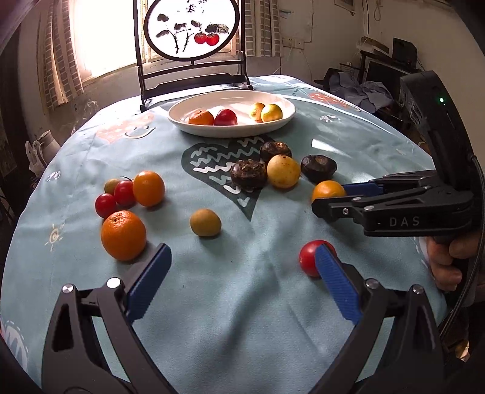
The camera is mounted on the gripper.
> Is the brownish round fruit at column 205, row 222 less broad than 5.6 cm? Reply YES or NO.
YES.
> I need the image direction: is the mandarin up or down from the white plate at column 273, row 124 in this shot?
down
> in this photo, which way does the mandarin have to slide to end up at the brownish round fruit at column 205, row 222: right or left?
right
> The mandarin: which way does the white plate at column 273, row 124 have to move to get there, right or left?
left
